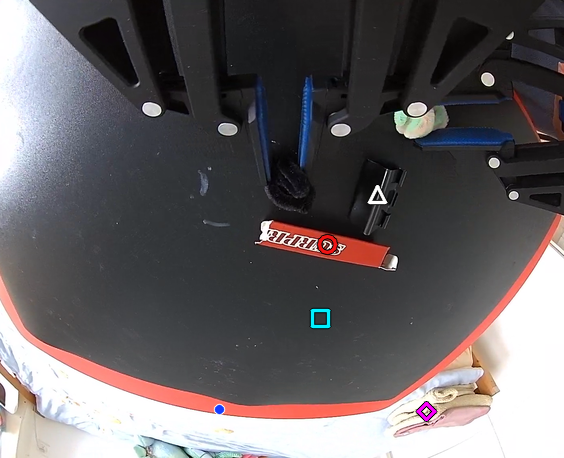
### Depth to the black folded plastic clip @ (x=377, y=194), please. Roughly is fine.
12 cm

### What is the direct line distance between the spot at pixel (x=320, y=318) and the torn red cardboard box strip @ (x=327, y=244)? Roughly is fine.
9 cm

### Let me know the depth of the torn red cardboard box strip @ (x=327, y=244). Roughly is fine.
14 cm

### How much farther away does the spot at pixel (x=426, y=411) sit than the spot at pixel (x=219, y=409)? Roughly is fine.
19 cm

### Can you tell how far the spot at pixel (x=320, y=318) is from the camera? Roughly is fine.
19 cm

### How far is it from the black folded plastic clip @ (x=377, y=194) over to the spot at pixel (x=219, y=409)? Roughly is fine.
37 cm

